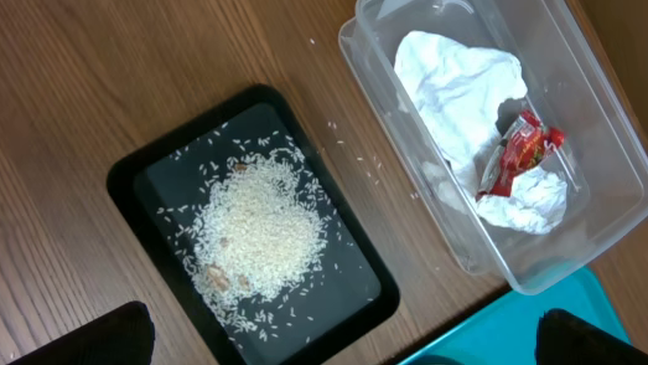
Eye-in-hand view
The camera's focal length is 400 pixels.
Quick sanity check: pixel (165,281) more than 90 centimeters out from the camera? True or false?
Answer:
false
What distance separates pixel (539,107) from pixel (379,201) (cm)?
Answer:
22.1
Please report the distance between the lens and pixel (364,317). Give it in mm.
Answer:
439
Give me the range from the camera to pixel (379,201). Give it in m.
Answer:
0.447
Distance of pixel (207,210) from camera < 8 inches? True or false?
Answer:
false
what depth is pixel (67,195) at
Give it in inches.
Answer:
16.2
